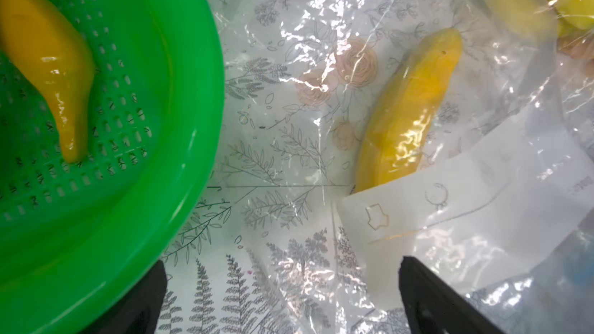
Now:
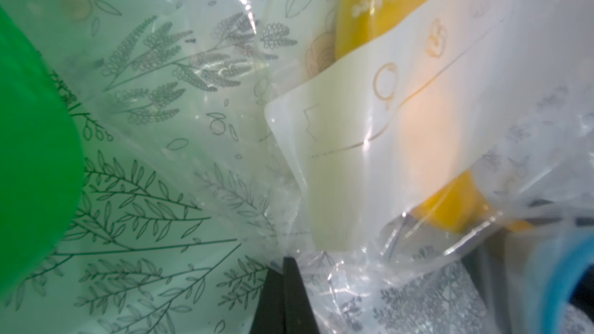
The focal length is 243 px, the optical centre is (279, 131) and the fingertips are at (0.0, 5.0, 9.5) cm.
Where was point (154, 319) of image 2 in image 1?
[199, 230]
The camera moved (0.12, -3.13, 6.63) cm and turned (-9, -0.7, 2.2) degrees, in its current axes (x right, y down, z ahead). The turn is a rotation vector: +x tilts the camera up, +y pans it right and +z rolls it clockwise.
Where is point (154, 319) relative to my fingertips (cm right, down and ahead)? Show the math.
Same point in image 1: (199, 230)
Lens distortion: small
Without the rotation = (199, 230) rotated by (9, 0.7, -2.2) degrees = (209, 190)
Disparity in y = 190 - 319 = -129 px
Pixels from centre = 190 - 131 = 59 px
Depth = (focal length * move down - pixels from centre * move ahead) / disparity = (243 * (-3.13) - 59 * 6.63) / (-129) = (-760.59 - 391.17) / (-129) = -1151.76 / (-129) = 8.9 cm
Right of the camera ~ -4.6 cm
Down from the camera ~ 6.5 cm
From the fingertips = (right, down, depth) - fingertips = (-4.6, 6.5, 8.9) - (0.0, 5.0, 9.5) = (-4.6, 1.5, -0.6) cm
Between the fingers? maybe
